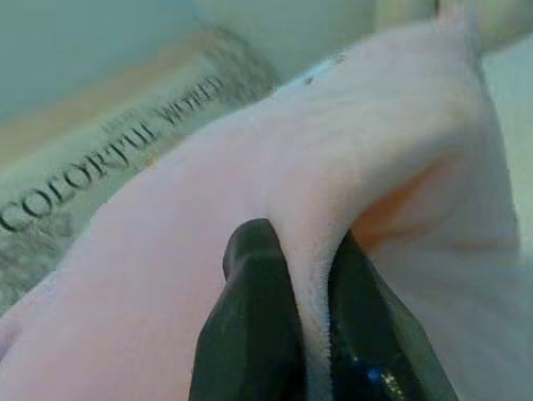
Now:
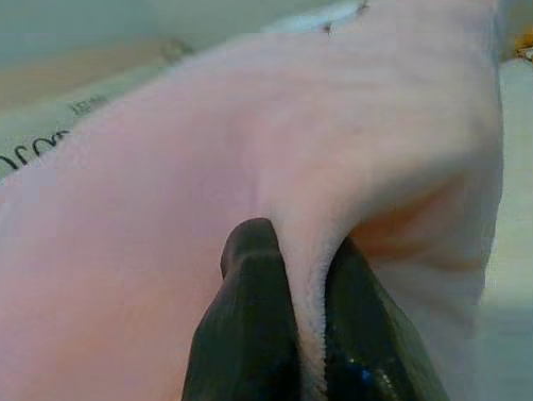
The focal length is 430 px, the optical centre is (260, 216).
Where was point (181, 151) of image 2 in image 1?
out of view
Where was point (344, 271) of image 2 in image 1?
on the gripper
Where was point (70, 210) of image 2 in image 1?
out of view
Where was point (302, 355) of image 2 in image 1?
on the gripper
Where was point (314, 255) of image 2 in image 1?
moved
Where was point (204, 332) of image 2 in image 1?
on the gripper
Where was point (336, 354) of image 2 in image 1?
on the gripper
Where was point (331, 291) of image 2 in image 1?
on the gripper
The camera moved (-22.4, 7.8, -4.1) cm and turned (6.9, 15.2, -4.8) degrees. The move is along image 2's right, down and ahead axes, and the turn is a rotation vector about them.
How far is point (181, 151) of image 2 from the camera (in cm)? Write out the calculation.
Same point in image 1: out of view, so can't triangulate
Depth ≈ 13.2 cm
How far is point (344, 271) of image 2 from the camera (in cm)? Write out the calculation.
Same point in image 1: it moves with the camera, so can't triangulate
Depth ≈ 6.7 cm
